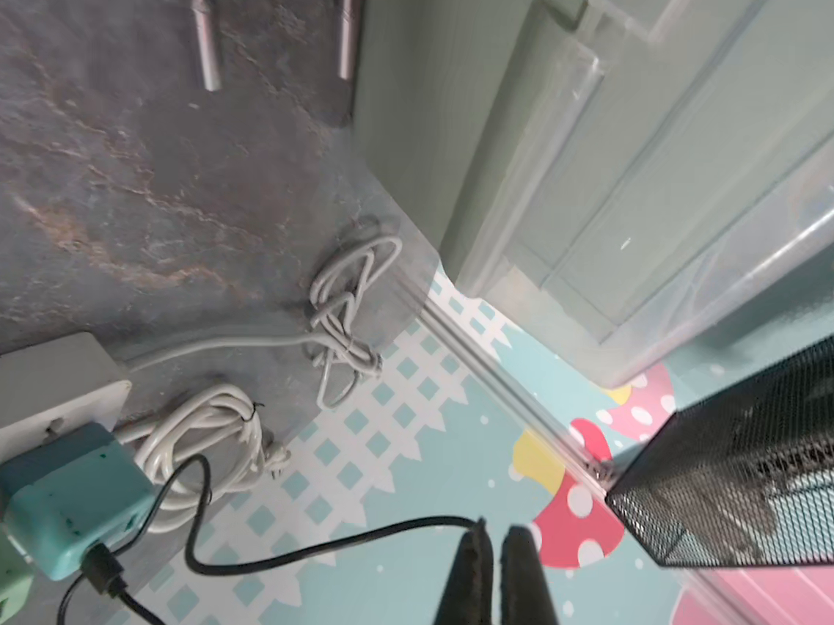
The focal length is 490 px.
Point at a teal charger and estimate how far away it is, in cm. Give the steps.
Pixel: (68, 502)
Edges: (33, 448), (106, 543)
Span in the image = sqrt((106 - 33)^2 + (543 - 448)^2) = 120 px
Actual span: about 4.9 cm
Distance = focal length * actual span / span in the image = 490 * 4.9 / 120 = 20.0 cm
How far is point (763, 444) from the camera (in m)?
0.333
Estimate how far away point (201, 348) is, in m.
0.303
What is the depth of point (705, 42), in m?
0.145
